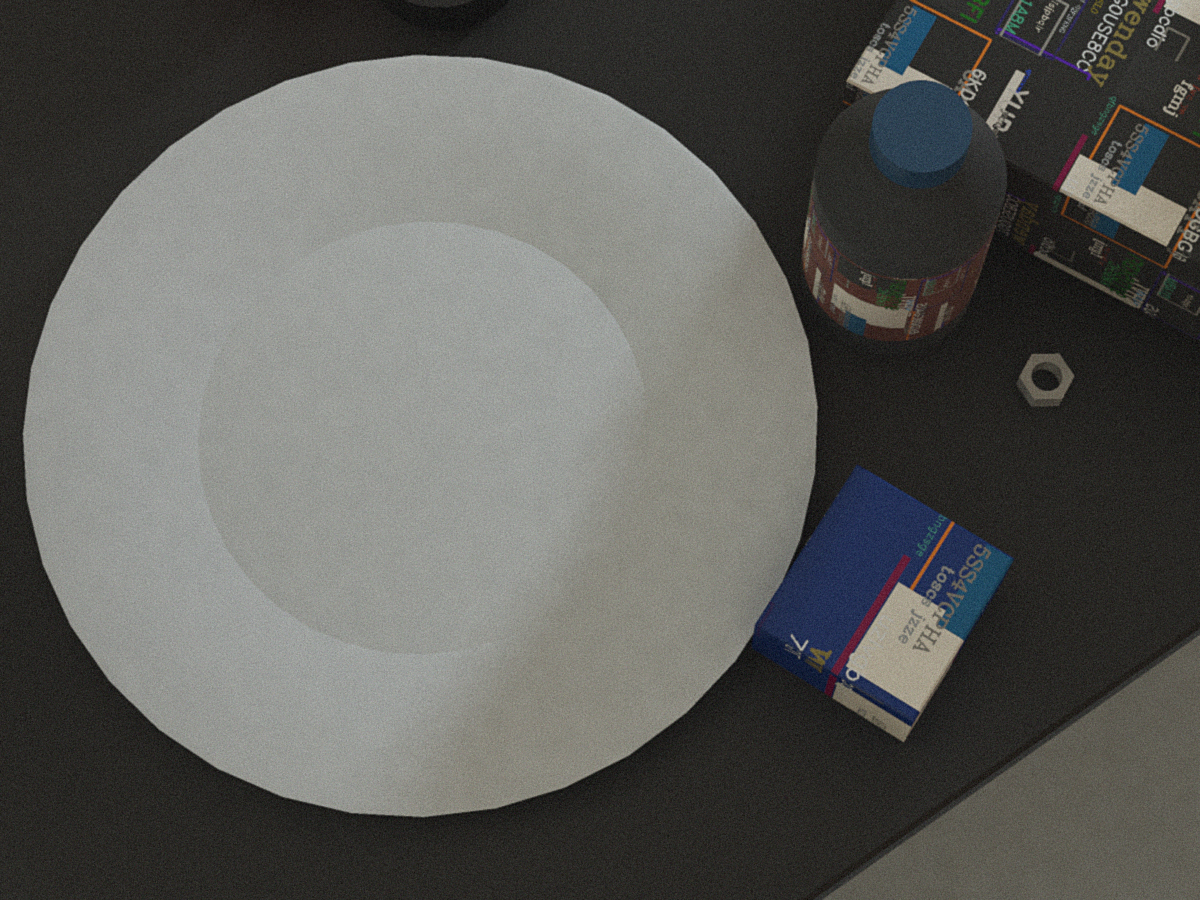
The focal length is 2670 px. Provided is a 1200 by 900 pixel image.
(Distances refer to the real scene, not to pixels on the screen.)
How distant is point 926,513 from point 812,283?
0.300 feet

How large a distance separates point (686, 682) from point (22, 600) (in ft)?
0.739

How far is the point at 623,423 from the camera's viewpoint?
2.966 ft

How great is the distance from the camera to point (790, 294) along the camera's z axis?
35.43 inches

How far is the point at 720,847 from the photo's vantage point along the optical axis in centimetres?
86.7

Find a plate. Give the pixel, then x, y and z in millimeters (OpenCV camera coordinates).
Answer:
(420, 435), at (-61, -5, 904)

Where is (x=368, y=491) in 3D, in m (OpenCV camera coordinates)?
(-0.078, 0.014, 0.899)

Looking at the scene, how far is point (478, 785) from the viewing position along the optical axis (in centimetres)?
85.7

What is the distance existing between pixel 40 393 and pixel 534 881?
0.232m

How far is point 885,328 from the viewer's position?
887 millimetres

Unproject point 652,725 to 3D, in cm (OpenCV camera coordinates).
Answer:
(1.7, 8.9, 86.0)

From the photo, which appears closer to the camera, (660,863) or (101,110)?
(660,863)

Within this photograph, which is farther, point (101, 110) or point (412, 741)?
point (101, 110)

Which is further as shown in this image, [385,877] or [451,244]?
[451,244]

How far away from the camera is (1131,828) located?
1.509 metres

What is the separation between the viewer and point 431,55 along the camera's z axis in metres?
0.948

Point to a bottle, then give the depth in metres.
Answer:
(901, 217), 0.818 metres

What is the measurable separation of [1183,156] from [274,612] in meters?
0.334

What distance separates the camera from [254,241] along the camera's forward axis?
0.921m
